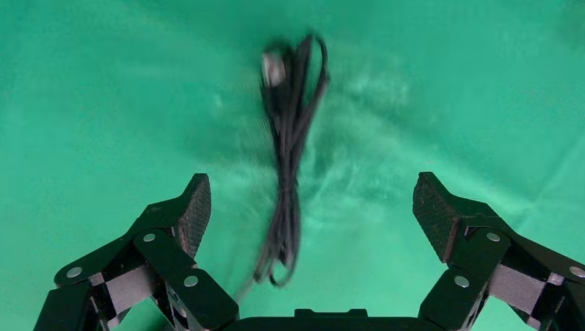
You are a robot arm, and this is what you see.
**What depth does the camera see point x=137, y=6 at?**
Approximately 15.8 cm

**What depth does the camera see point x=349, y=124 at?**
Approximately 20.0 cm

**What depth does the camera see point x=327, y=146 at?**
Approximately 20.0 cm

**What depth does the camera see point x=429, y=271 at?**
Approximately 24.8 cm

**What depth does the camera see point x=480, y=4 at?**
Approximately 19.8 cm

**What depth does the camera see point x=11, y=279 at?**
Approximately 18.1 cm

